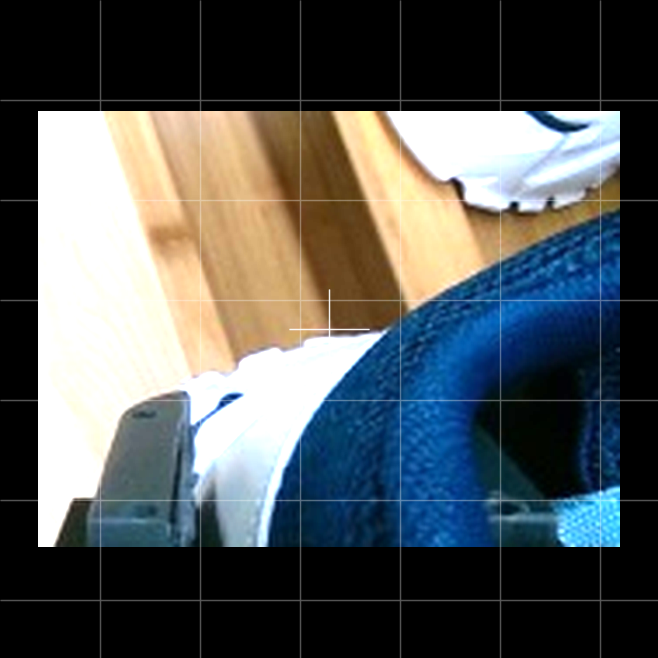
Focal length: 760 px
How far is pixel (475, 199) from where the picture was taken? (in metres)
0.204 m

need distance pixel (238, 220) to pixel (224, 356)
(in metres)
0.074 m

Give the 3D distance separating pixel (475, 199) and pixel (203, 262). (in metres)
0.201 m

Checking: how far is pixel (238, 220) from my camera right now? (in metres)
0.393 m

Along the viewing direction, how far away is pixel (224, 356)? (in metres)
0.366 m

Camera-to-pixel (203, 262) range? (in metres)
0.378 m

